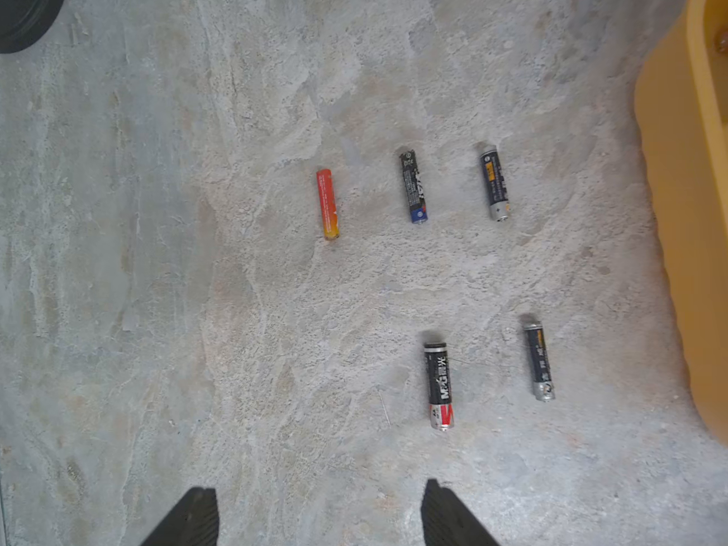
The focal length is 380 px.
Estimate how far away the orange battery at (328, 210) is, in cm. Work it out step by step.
Physical size ≈ 4.3 cm
Edge pixels: (323, 169), (332, 238)
Size in pixels = √((332 − 323)² + (238 − 169)²) = 70 px
Distance from the camera = focal length × physical size / size in pixels = 380 × 4.3 / 70 = 23.3 cm
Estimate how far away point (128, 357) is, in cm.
28.3
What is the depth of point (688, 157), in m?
0.163
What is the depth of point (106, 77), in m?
0.297
